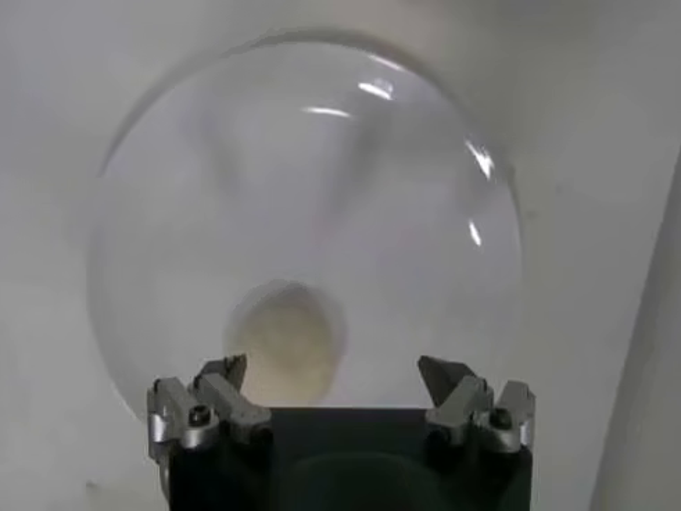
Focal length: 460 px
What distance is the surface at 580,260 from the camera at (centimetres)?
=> 39.9
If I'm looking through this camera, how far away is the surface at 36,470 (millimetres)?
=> 313
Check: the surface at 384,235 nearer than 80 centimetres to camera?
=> Yes
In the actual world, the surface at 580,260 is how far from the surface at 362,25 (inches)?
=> 10.3
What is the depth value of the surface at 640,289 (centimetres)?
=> 41.3
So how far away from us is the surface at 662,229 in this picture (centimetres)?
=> 41.3
